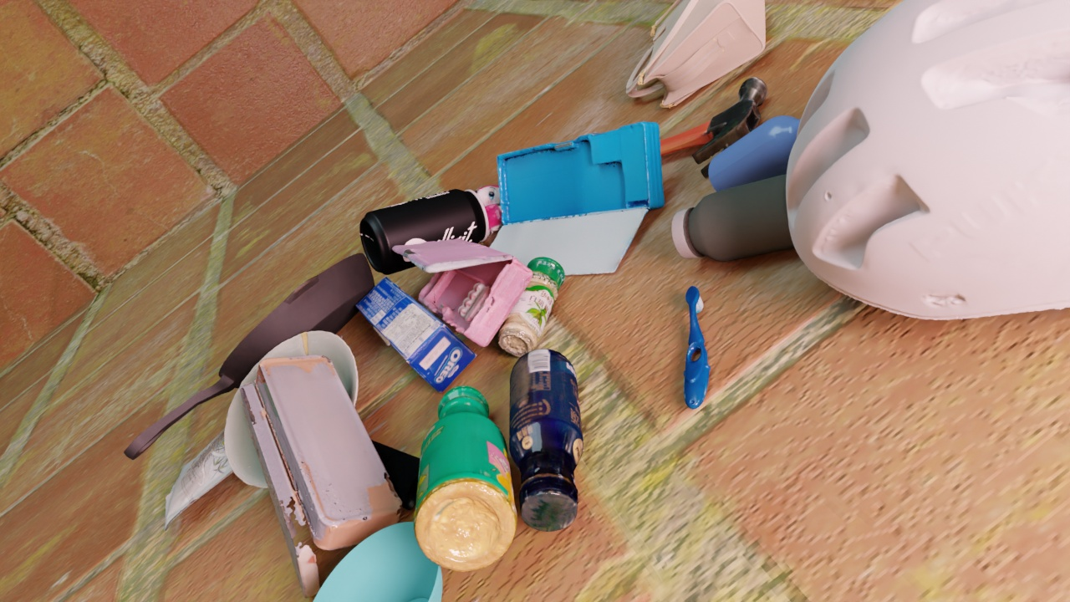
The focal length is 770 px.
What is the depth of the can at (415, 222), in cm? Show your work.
Edge pixels: (362, 248), (484, 214)
Physical span ≈ 15.9 cm
Span in the image = sqrt((484 - 362)^2 + (248 - 214)^2) = 127 px
Distance = focal length * physical span / span in the image = 770 * 15.9 / 127 = 96.4 cm
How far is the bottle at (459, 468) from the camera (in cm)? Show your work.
Edge pixels: (465, 386), (465, 571)
Physical span ≈ 14.3 cm
Span in the image = 571 - 386 = 185 px
Distance = focal length * physical span / span in the image = 770 * 14.3 / 185 = 59.5 cm
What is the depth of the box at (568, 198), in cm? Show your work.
Edge pixels: (500, 198), (664, 198)
Physical span ≈ 18.5 cm
Span in the image = 664 - 500 = 164 px
Distance = focal length * physical span / span in the image = 770 * 18.5 / 164 = 86.9 cm
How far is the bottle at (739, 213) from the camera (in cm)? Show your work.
Edge pixels: (672, 236), (787, 211)
Physical span ≈ 9.8 cm
Span in the image = sqrt((787 - 672)^2 + (236 - 211)^2) = 118 px
Distance = focal length * physical span / span in the image = 770 * 9.8 / 118 = 63.9 cm
